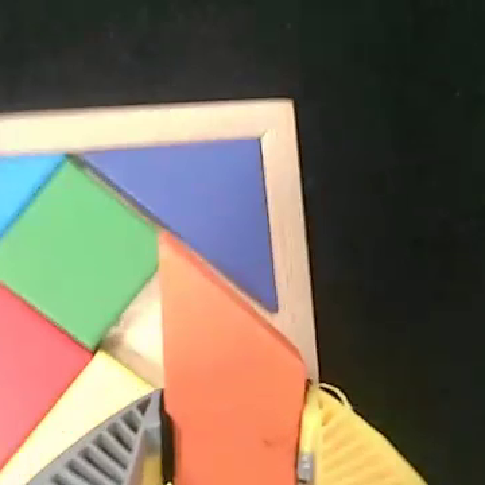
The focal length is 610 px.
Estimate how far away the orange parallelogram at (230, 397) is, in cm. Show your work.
True size ≈ 2.9 cm
Opposite edges: (163, 400), (306, 394)
Size in pixels = √((306 - 163)² + (400 - 394)²) = 143 px
Distance from the camera = focal length × true size / size in pixels = 610 × 2.9 / 143 = 12.4 cm
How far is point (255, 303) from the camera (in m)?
0.174
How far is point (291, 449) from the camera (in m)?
0.126
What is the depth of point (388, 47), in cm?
17.9
